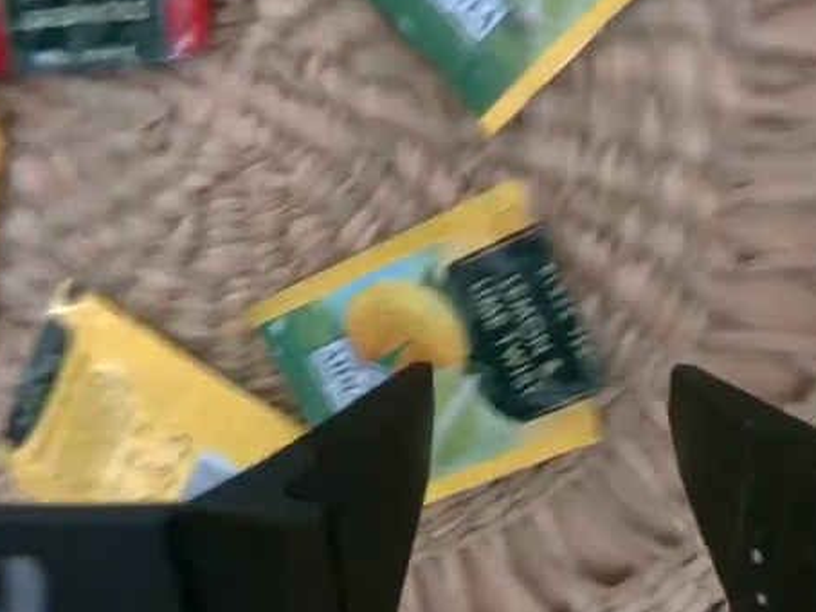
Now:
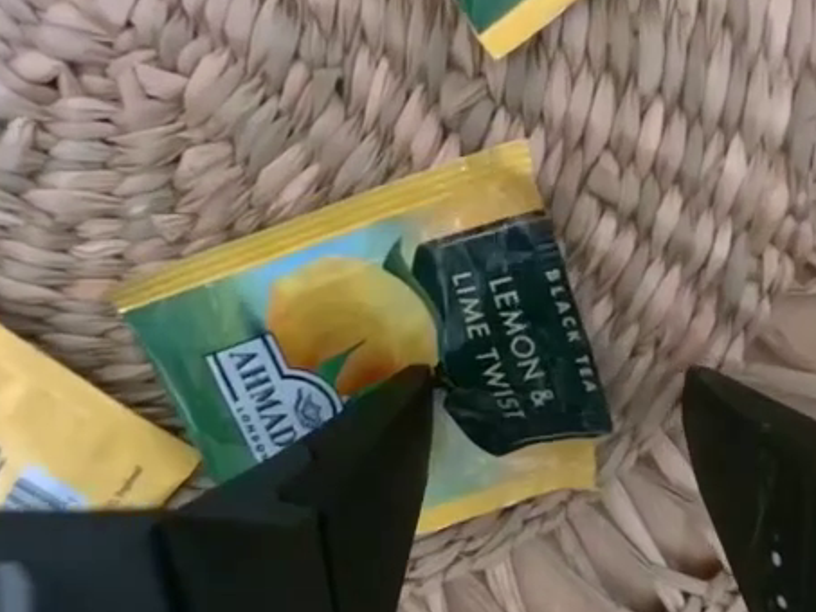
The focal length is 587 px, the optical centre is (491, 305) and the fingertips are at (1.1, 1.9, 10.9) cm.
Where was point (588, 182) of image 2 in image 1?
[568, 209]
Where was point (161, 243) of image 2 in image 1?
[278, 288]
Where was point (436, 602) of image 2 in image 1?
[500, 545]
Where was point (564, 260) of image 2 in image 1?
[558, 264]
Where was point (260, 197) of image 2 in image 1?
[342, 247]
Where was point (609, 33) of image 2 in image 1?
[568, 107]
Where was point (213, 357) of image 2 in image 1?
[311, 354]
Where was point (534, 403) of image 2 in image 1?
[547, 371]
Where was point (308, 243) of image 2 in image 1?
[371, 269]
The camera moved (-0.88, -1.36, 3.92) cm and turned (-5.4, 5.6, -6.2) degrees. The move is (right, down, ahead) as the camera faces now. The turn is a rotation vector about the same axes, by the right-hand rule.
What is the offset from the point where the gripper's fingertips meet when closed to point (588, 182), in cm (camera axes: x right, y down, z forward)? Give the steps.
In image 1: (568, 209)
Lens distortion: small
With the camera's turn undone = (568, 209) rotated by (5.4, -5.6, 6.2) degrees = (524, 158)
Parallax in x = 524 - 588 = -64 px
Pixels from centre = 524 - 491 = 33 px
Depth = (focal length * move right - pixels from centre * move ahead) / parallax = (587 * (-0.88) - 33 * 3.92) / (-64) = (-516.56 - 129.36) / (-64) = -645.92 / (-64) = 10.1 cm
Right of the camera = (x - centre x) * depth / focal length = (588 - 491) * 10.1 / 587 = 1.7 cm
Down from the camera = (y - centre y) * depth / focal length = (182 - 305) * 10.1 / 587 = -2.1 cm
From the fingertips = (right, down, depth) - fingertips = (1.7, -2.1, 10.1) - (1.1, 1.9, 10.9) = (0.6, -4.0, -0.8) cm
Between the fingers? no
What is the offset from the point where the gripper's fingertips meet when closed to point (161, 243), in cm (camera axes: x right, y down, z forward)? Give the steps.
In image 1: (278, 288)
Lens distortion: small
With the camera's turn undone = (278, 288) rotated by (5.4, -5.6, 6.2) degrees = (215, 203)
Parallax in x = 215 - 161 = 54 px
Pixels from centre = 215 - 491 = -276 px
Depth = (focal length * move right - pixels from centre * move ahead) / parallax = (587 * (-0.88) - (-276) * 3.92) / 54 = (-516.56 - (-1081.92)) / 54 = 565.36 / 54 = 10.5 cm
Right of the camera = (x - centre x) * depth / focal length = (161 - 491) * 10.5 / 587 = -5.9 cm
Down from the camera = (y - centre y) * depth / focal length = (243 - 305) * 10.5 / 587 = -1.1 cm
From the fingertips = (right, down, depth) - fingertips = (-5.9, -1.1, 10.5) - (1.1, 1.9, 10.9) = (-7.0, -3.0, -0.4) cm
Between the fingers? no
